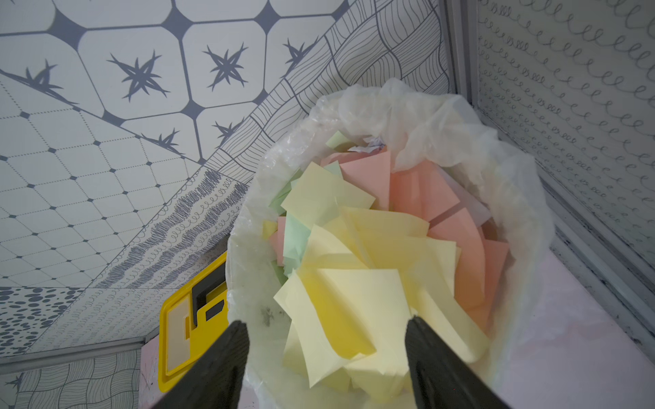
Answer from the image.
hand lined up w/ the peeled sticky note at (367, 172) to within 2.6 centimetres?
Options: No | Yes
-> No
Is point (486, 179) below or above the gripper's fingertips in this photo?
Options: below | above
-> above
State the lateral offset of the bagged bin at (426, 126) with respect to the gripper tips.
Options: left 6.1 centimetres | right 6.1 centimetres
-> right 6.1 centimetres
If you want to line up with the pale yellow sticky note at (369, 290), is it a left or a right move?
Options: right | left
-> right
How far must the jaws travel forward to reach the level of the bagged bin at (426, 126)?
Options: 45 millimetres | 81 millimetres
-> 81 millimetres
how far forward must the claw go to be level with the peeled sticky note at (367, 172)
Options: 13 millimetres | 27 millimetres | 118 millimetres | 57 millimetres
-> 118 millimetres
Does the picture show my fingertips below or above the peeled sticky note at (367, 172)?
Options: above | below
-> below
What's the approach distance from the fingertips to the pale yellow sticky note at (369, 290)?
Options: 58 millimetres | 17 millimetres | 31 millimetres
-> 31 millimetres
